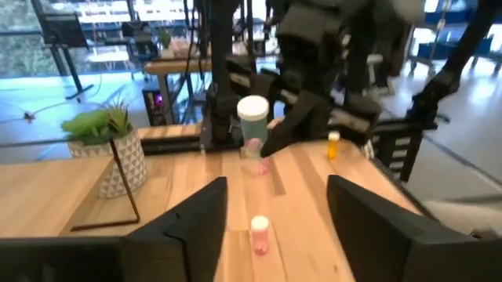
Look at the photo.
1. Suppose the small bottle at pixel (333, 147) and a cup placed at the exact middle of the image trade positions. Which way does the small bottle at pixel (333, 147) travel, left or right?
Left
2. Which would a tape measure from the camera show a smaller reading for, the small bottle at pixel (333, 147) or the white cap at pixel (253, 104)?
The white cap
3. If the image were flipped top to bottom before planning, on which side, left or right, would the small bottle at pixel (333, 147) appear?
Right
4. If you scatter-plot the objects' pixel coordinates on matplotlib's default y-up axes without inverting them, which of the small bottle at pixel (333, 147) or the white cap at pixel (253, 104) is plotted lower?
The white cap
